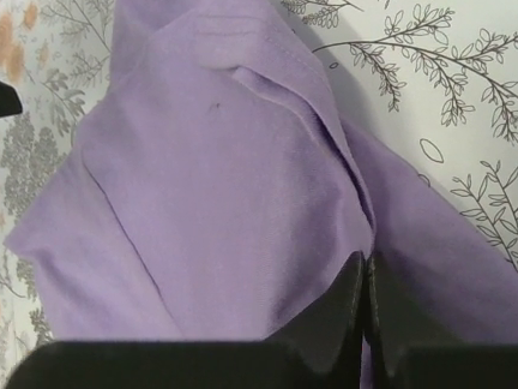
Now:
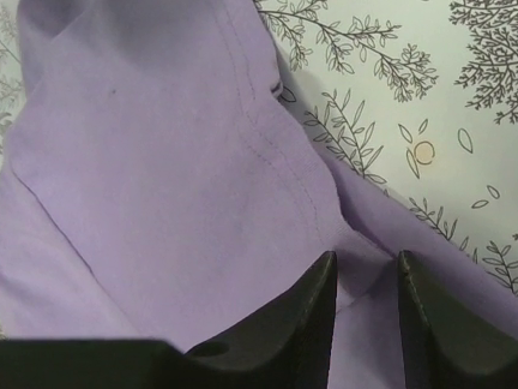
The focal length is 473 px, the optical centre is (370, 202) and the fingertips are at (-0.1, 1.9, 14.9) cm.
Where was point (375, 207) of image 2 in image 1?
out of view
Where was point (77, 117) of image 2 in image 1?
[168, 122]
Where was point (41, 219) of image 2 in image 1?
[108, 219]
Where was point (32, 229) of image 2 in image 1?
[96, 228]
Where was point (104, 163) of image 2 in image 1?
[191, 179]
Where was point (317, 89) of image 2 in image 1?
[474, 155]
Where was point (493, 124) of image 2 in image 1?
out of view
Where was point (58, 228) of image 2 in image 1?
[125, 234]
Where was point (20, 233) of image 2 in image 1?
[81, 227]
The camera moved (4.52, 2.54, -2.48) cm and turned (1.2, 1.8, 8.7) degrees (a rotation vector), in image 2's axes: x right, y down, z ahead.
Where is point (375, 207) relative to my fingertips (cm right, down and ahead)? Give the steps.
In image 1: out of view, so can't triangulate
Depth ≈ 15.6 cm
Right of the camera = (x - centre x) · depth / focal length = (375 - 370) · 15.6 / 473 = 0.2 cm
Down from the camera = (y - centre y) · depth / focal length = (207 - 202) · 15.6 / 473 = 0.2 cm
Offset = (right, down, depth) - fingertips = (0.2, 0.2, 15.6) - (-0.1, 1.9, 14.9) = (0.3, -1.7, 0.7) cm
Is that point where the fingertips would close? no
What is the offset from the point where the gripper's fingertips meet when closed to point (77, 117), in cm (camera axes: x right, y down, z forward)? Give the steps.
In image 1: (168, 122)
Lens distortion: small
With the camera's turn undone = (168, 122) rotated by (-1.2, -1.8, -8.7) degrees = (142, 164)
Disparity in x = 142 - 77 = 65 px
Pixels from centre = 142 - 370 = -228 px
Depth = (focal length · move right - pixels from centre · move ahead) / disparity = (473 · 4.52 - (-228) · (-2.48)) / 65 = (2137.96 - 565.44) / 65 = 1572.52 / 65 = 24.2 cm
Right of the camera ≈ -15.2 cm
Down from the camera ≈ -4.4 cm
Offset = (right, down, depth) - fingertips = (-15.2, -4.4, 24.2) - (-0.1, 1.9, 14.9) = (-15.1, -6.3, 9.3) cm
Is that point where the fingertips would close? no
